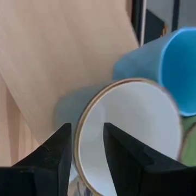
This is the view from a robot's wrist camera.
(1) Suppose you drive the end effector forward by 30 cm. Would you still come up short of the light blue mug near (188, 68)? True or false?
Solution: false
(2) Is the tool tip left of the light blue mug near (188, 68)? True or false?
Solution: true
